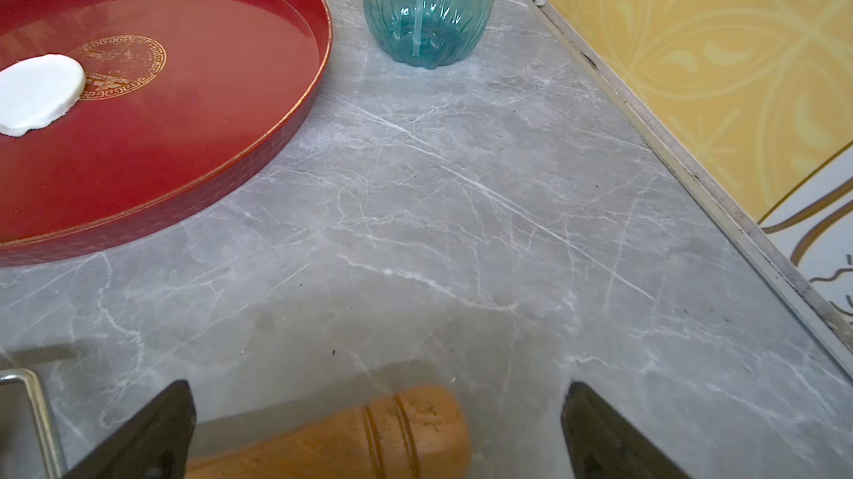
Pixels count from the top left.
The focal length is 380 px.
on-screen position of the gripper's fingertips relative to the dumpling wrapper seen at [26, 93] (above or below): below
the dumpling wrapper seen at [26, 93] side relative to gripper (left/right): left
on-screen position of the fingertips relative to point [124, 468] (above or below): above
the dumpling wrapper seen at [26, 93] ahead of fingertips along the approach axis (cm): 16.8
